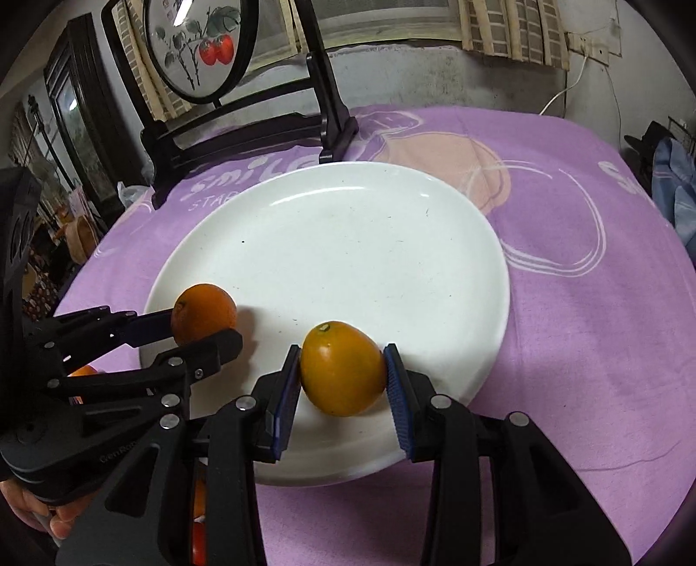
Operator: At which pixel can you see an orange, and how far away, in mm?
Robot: (204,311), 135 millimeters
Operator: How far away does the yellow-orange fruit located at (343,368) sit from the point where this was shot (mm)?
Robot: approximately 99 millimeters
